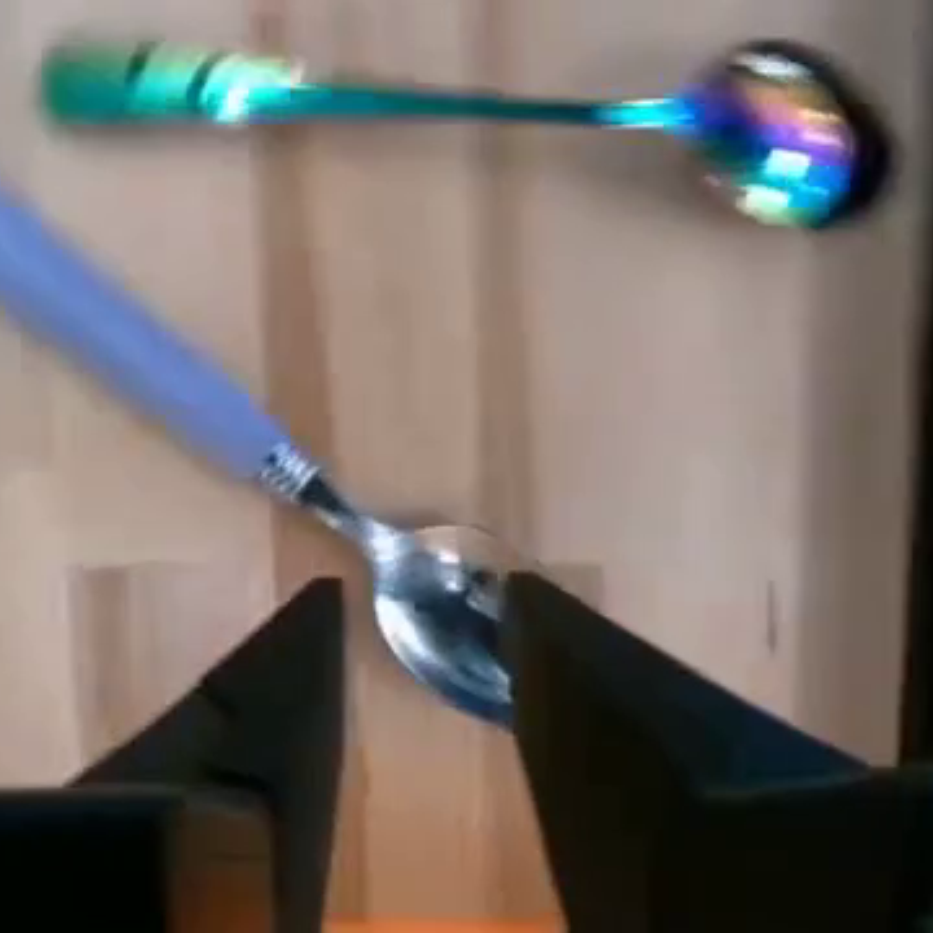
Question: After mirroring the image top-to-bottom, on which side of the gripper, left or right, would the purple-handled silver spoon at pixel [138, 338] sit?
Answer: Left

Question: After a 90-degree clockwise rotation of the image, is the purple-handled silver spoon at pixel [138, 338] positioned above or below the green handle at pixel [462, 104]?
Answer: Above

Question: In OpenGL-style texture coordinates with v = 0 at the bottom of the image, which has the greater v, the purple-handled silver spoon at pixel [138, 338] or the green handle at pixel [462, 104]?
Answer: The green handle

